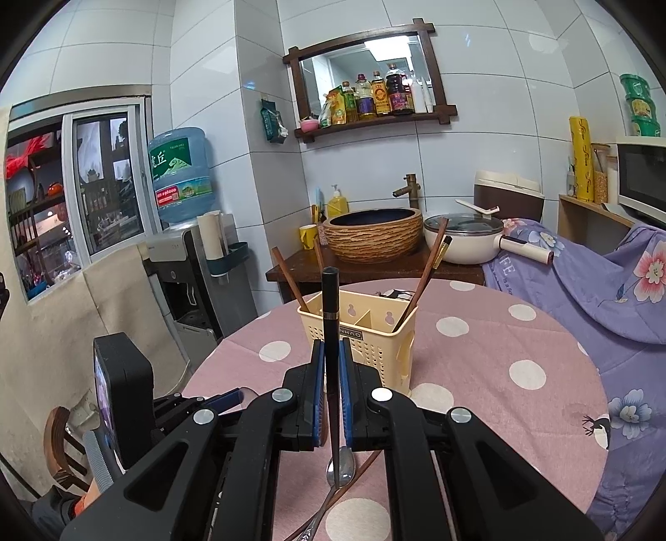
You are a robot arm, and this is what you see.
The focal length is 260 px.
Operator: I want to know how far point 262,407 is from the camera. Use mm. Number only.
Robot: 73
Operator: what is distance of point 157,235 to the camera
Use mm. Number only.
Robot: 905
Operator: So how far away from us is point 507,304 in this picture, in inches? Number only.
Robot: 19.7
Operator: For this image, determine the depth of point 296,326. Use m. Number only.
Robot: 0.596
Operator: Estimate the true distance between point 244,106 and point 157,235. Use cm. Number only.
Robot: 65.4
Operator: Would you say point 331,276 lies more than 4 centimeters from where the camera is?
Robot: Yes.
